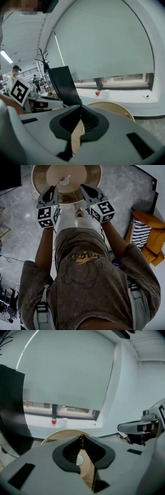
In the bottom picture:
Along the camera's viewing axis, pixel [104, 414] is 94.1 cm out.
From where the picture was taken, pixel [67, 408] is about 102.8 cm away.
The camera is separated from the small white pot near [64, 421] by 71.3 cm.
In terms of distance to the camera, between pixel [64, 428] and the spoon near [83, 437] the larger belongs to pixel [64, 428].
